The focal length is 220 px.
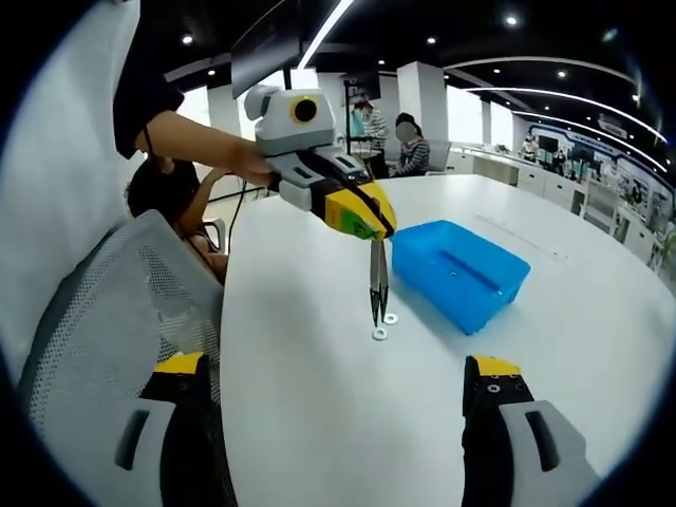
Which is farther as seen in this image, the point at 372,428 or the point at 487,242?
the point at 487,242

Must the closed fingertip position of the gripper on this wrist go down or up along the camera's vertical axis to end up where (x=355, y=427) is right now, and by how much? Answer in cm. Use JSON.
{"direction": "down", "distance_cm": 6.7}

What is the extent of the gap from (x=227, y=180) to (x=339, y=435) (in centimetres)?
440.5

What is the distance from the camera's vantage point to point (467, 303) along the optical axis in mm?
189

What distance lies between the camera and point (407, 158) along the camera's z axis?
2031mm

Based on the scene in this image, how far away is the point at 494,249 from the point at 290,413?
30.2cm

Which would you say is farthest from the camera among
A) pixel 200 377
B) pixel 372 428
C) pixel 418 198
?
pixel 418 198

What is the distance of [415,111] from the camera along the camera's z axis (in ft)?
11.234

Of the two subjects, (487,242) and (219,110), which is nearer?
(487,242)

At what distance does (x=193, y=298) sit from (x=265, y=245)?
180mm

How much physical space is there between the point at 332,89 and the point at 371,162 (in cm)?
259.3

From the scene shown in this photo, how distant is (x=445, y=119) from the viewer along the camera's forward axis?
3.507 meters

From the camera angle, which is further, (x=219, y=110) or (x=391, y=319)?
(x=219, y=110)

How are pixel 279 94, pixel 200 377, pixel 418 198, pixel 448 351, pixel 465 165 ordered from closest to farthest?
pixel 200 377
pixel 279 94
pixel 448 351
pixel 418 198
pixel 465 165

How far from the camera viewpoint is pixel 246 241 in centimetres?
43.1

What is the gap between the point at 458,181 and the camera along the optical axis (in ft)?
2.714

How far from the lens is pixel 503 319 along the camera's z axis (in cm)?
20.4

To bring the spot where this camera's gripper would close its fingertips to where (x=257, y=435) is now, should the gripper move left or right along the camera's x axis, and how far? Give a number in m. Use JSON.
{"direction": "left", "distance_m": 0.069}

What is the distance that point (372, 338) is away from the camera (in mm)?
212

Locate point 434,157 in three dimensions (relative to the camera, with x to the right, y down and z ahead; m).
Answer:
(1.015, -1.067, 2.055)

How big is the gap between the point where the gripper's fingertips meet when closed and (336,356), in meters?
0.077

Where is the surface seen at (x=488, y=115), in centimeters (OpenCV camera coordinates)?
(401.0, -382.8, 407.0)

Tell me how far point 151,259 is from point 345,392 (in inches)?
10.40

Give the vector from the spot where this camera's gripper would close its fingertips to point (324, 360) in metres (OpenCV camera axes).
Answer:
(-0.018, 0.034, 0.067)

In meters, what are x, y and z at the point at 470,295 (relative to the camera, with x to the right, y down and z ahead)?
(0.124, 0.035, 0.183)

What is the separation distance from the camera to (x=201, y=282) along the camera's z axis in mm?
274

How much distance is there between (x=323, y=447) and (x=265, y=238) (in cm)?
38.8
